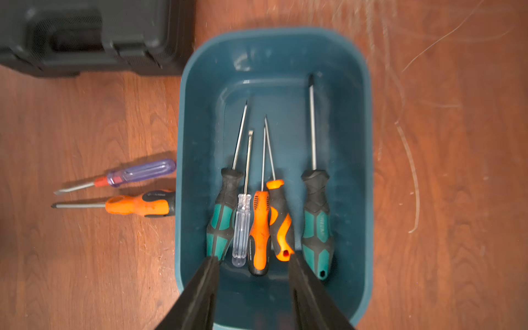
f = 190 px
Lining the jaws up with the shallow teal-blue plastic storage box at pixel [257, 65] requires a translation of two millimetres left and eighty-six millimetres up.
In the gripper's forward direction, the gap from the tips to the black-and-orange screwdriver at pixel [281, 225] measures eighty-five millimetres.
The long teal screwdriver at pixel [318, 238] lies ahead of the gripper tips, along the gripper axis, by seventy-one millimetres.
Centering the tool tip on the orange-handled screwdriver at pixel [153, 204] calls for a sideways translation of one hundred nineteen millimetres left.
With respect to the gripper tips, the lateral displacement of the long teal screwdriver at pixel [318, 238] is fifty-nine millimetres right.
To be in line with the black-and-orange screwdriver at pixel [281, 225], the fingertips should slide twenty-four millimetres right.
